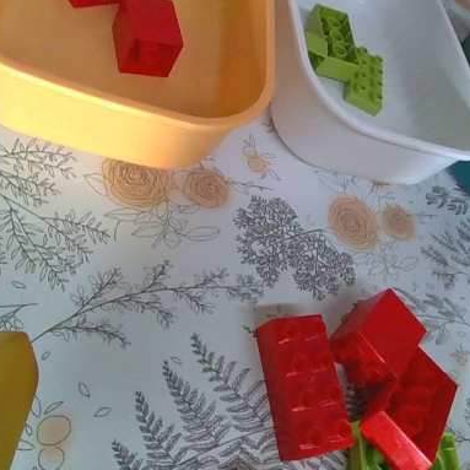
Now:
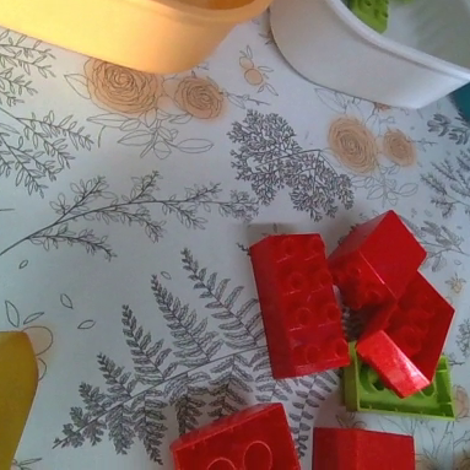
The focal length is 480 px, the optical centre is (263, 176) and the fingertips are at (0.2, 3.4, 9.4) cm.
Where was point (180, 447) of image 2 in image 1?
out of view
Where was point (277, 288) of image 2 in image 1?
[281, 370]
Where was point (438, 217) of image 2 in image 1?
[440, 289]
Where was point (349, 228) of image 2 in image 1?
[351, 305]
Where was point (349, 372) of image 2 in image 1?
[354, 453]
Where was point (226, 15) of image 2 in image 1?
[225, 122]
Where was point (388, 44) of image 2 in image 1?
[377, 133]
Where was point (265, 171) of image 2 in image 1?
[269, 253]
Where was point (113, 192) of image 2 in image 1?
[127, 282]
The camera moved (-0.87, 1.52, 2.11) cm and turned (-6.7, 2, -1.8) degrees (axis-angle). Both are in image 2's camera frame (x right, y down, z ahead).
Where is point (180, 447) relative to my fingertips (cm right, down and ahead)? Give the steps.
Match in image 1: out of view, so can't triangulate
Depth by eye ≈ 16.7 cm
Right of the camera = (x - centre x) · depth / focal length = (180 - 263) · 16.7 / 480 = -2.9 cm
Down from the camera = (y - centre y) · depth / focal length = (447 - 176) · 16.7 / 480 = 9.4 cm
From the fingertips = (right, down, depth) - fingertips = (-2.9, 9.4, 16.7) - (0.2, 3.4, 9.4) = (-3.1, 6.0, 7.3) cm
Between the fingers? no
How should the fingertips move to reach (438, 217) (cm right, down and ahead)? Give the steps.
Match in image 1: (440, 289)
Lens distortion: small
With the camera's turn undone = (440, 289) rotated by (6.7, -2, 1.8) degrees = (415, 235)
Parallax in x = 415 - 438 = -23 px
Pixels from centre = 415 - 263 = 152 px
Depth = (focal length · move right - pixels from centre · move ahead) / parallax = (480 · (-0.87) - 152 · 2.11) / (-23) = (-417.6 - 320.72) / (-23) = -738.32 / (-23) = 32.1 cm
Right of the camera = (x - centre x) · depth / focal length = (438 - 263) · 32.1 / 480 = 11.7 cm
Down from the camera = (y - centre y) · depth / focal length = (217 - 176) · 32.1 / 480 = 2.7 cm
From the fingertips = (right, down, depth) - fingertips = (11.7, 2.7, 32.1) - (0.2, 3.4, 9.4) = (11.5, -0.7, 22.7) cm
Between the fingers? no
